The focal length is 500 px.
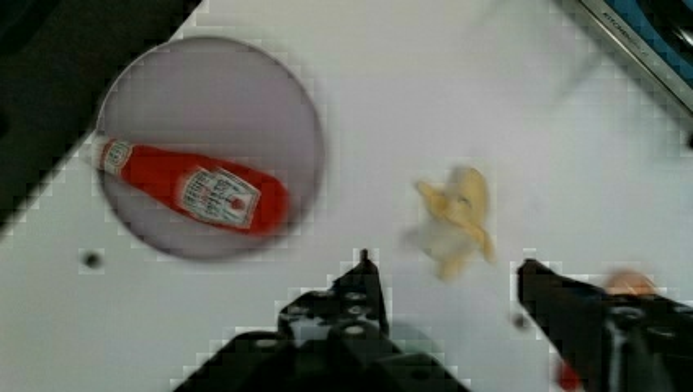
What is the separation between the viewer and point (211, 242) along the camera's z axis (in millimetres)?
541

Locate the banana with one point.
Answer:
(455,218)

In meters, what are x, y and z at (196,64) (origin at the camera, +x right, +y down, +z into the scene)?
(-0.168, -0.135, 0.540)

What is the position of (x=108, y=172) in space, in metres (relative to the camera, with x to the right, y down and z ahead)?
(-0.256, -0.019, 0.529)

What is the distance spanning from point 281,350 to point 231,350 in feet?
0.033

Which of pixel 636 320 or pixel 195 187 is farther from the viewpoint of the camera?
pixel 195 187

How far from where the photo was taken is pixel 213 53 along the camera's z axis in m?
0.545

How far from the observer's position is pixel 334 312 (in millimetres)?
126

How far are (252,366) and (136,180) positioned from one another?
0.467 meters

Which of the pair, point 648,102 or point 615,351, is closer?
point 615,351

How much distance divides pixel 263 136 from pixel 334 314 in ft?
1.440

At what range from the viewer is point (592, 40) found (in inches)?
22.86

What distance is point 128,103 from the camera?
534mm

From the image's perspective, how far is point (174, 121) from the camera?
0.532 meters

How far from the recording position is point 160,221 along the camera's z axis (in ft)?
1.764

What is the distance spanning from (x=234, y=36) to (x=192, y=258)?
0.249 meters

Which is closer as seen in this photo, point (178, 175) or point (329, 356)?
point (329, 356)

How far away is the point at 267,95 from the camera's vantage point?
0.549 m
